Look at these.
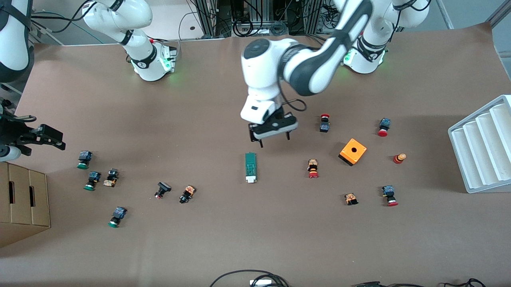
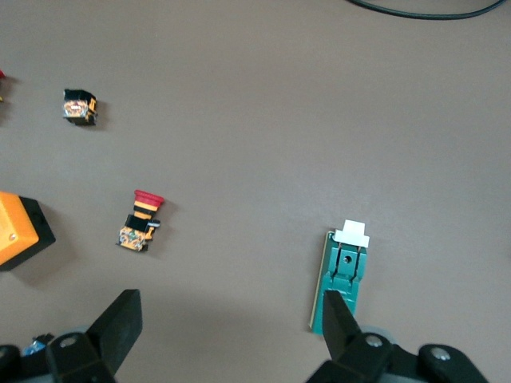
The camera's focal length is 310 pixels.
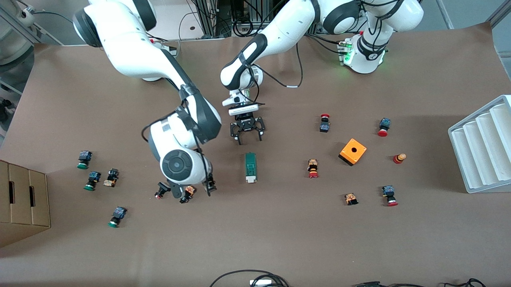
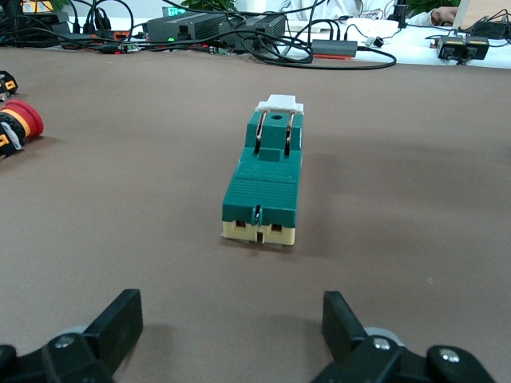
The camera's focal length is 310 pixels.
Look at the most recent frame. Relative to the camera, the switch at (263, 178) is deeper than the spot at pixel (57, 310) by 4.9 cm.
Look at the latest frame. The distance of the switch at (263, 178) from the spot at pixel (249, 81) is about 33.5 cm.
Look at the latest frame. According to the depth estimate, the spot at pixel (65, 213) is 21.6 cm from the camera.
